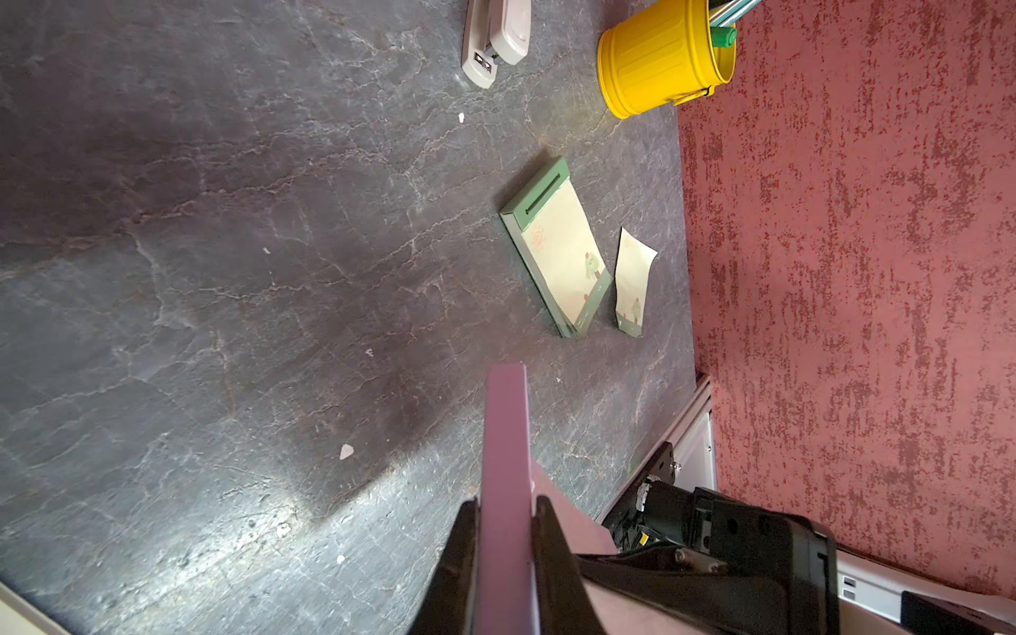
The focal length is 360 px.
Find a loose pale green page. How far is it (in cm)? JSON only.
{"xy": [632, 281], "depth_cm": 47.8}
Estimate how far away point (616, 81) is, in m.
0.400
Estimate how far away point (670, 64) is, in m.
0.362
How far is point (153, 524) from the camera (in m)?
0.166
